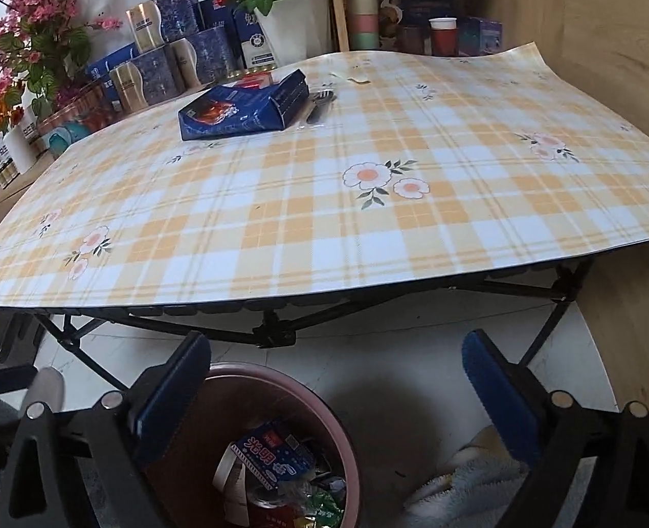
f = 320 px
- whether the blue box at pixel <239, 110> is farther from the viewer than the folding table at pixel <439, 226>
Return a boolean.
- True
- I'm trying to figure out how much farther back the fork at pixel <318, 105> is than the spot at pixel <241, 296>. Any idea (cm)?
- Approximately 18.8cm.
- Which is nearer to us in this shot, the blue-and-white packet at pixel <273, 456> or the spot at pixel <408, 15>?
- The blue-and-white packet at pixel <273, 456>.
- Which one is deeper in the image, the spot at pixel <386, 239> or the spot at pixel <582, 277>?
- The spot at pixel <582, 277>.
- depth from camera for the spot at pixel <144, 386>
Use cm.
- Approximately 7.5cm.
